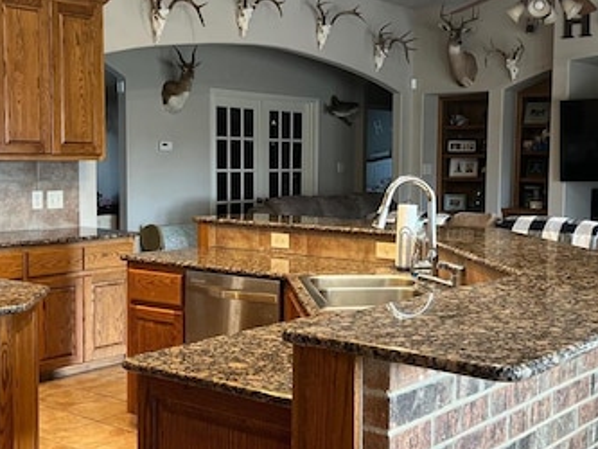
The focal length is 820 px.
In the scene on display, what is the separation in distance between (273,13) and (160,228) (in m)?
2.30

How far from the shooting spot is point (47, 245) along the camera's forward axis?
190 inches

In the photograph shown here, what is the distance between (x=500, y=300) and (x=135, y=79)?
21.1 ft

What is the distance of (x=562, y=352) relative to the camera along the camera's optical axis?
52.9 inches

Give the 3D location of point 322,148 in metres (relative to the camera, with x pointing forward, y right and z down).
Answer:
(9.89, 0.29, -0.93)

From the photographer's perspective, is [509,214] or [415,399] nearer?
[415,399]

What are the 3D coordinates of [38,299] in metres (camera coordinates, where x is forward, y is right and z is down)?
(2.79, -0.88, 0.25)

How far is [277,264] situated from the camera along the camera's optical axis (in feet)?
12.9

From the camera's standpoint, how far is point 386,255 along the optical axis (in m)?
3.83

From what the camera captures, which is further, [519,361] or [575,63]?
[575,63]

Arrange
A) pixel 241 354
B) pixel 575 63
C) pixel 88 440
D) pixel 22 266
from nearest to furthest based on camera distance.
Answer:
1. pixel 241 354
2. pixel 88 440
3. pixel 22 266
4. pixel 575 63

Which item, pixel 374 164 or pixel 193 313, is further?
pixel 374 164

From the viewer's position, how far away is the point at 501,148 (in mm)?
8323

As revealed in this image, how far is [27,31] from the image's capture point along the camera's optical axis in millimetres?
4846

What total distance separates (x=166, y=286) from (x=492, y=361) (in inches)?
119

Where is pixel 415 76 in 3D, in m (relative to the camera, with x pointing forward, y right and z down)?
(8.70, 1.26, -1.59)

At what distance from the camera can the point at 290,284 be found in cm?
355

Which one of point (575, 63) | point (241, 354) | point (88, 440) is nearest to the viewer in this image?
point (241, 354)

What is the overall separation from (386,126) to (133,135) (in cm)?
422

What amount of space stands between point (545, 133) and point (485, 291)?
22.5ft

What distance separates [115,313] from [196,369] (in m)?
3.57

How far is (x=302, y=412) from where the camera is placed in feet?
5.00

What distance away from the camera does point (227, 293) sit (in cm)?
383
